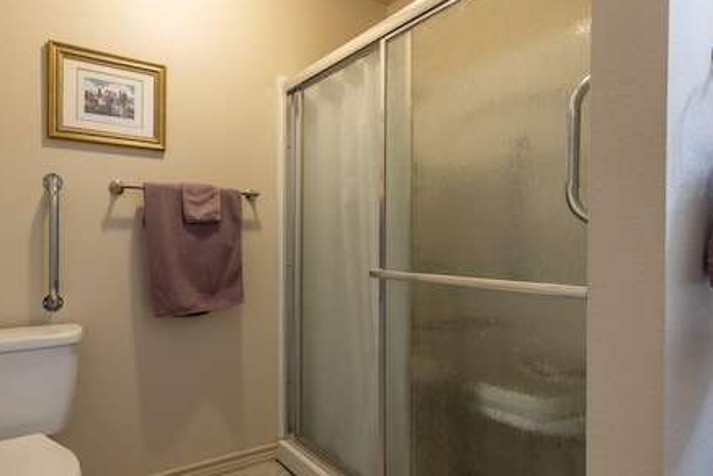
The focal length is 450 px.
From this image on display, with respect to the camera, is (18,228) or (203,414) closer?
(18,228)

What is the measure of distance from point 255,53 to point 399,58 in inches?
31.7

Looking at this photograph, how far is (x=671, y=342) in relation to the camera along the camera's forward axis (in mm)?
834

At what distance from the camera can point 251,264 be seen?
202cm

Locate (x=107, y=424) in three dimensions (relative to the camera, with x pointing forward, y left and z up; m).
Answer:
(1.63, 0.98, -0.74)

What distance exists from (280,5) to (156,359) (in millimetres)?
1711

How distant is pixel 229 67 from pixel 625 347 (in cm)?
179

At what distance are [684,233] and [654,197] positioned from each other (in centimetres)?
9

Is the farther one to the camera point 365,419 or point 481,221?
point 365,419

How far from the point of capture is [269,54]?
2099 mm

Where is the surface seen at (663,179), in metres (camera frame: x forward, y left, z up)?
(0.83, -0.50, 0.10)

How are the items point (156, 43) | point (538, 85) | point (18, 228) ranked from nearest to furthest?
point (538, 85), point (18, 228), point (156, 43)

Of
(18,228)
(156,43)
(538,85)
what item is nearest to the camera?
(538,85)

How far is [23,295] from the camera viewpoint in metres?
1.45

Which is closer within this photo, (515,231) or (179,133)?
(515,231)

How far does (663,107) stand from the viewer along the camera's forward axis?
83cm

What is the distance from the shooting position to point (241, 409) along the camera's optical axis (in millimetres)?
1995

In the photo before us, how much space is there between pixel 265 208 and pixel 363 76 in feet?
2.38

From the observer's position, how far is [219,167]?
1.94 meters

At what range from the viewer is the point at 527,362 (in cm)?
123

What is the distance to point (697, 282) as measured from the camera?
896 millimetres

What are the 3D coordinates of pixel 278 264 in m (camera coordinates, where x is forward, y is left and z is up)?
(2.10, 0.38, -0.13)

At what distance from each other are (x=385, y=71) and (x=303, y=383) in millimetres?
1403
